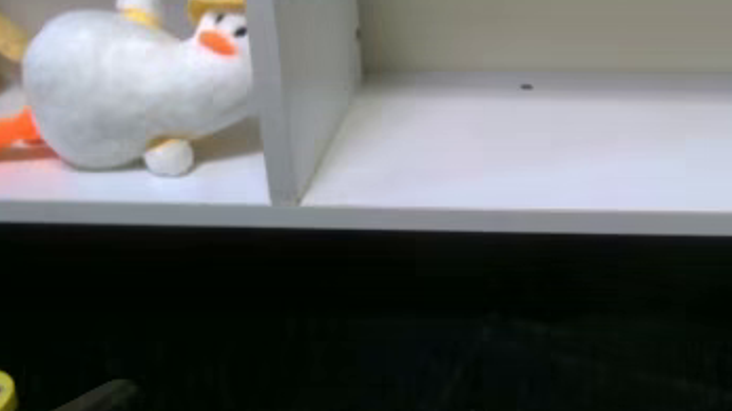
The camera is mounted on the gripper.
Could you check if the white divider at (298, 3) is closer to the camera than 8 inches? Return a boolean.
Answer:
False
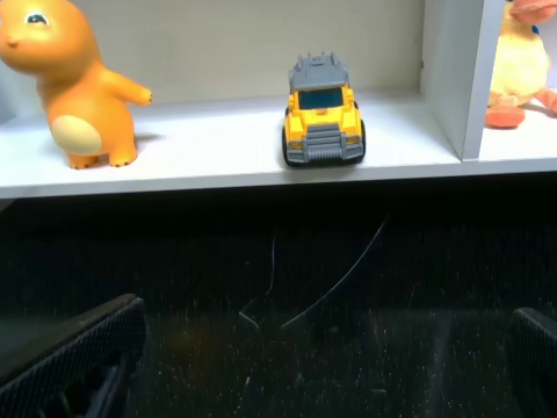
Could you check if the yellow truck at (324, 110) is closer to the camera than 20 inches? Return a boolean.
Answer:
True
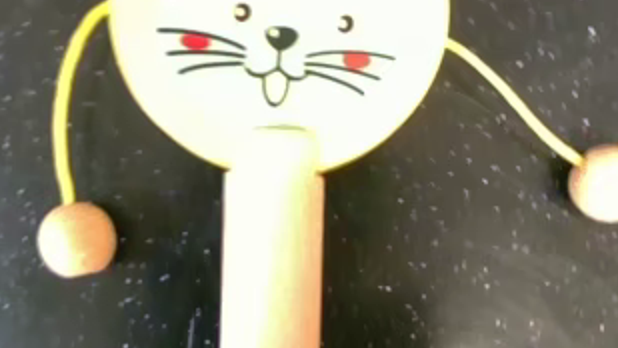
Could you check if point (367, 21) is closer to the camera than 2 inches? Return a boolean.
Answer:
False
